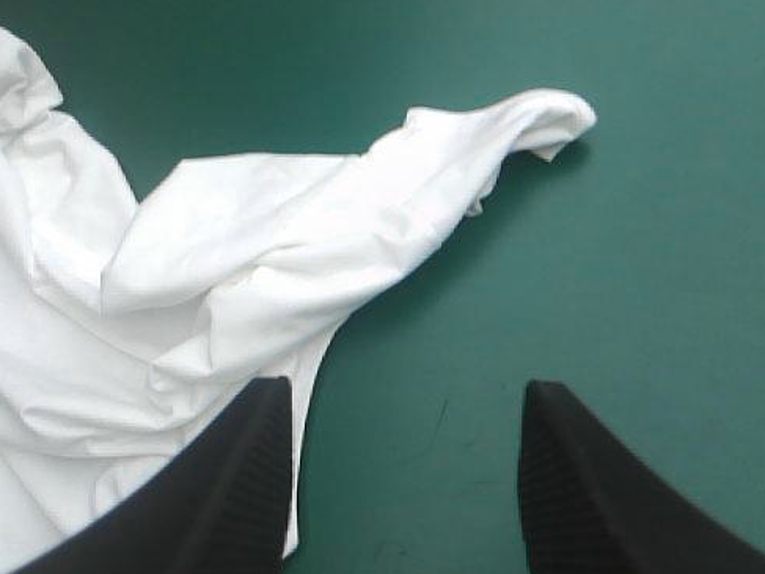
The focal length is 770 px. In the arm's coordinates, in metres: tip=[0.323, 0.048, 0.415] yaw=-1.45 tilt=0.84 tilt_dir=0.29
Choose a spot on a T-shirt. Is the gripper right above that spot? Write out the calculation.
T-shirt: pixel (212, 269)
Spot straight below the gripper: (501, 568)
Gap right in the image ≈ -0.157 m
Gap up in the image ≈ 0.152 m
Image right, in the arm's axes = (cos(yaw), sin(yaw)) = (cos(-1.45), sin(-1.45)) = (0.121, -0.993)
Image up, in the arm's axes = (-sin(yaw), cos(yaw)) = (0.993, 0.121)
Move = gap right × image right + gap up × image up = -0.157 × (0.121, -0.993) + 0.152 × (0.993, 0.121) = (0.132, 0.174) m
New position = tip + move = (0.323, 0.048) + (0.132, 0.174) = (0.455, 0.222) m
Distance to move = √(0.132² + 0.174²) = 0.218 m
Lined up (within 0.02 m)? 0.218 ≥ 0.02, so no
